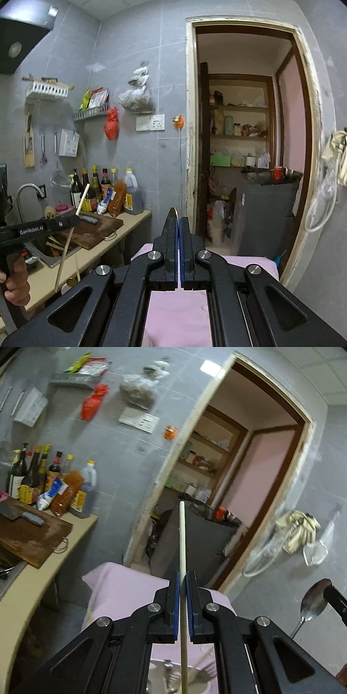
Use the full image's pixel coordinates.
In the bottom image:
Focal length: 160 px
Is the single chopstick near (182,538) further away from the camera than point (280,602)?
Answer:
No
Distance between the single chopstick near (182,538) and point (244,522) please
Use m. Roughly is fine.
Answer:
1.42 m
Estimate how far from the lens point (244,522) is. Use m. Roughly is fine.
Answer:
1.40 m
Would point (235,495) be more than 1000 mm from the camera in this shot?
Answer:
Yes
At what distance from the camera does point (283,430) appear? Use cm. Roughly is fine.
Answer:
119 cm
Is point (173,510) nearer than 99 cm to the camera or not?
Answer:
No
